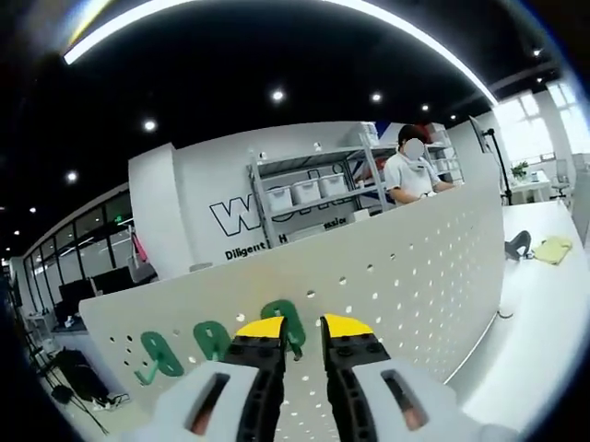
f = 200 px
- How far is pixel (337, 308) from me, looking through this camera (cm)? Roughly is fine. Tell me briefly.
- Close to 14 cm.
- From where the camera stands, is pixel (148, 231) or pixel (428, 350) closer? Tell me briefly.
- Pixel (428, 350), by the look of it.
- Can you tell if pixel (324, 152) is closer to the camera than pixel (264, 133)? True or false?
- true
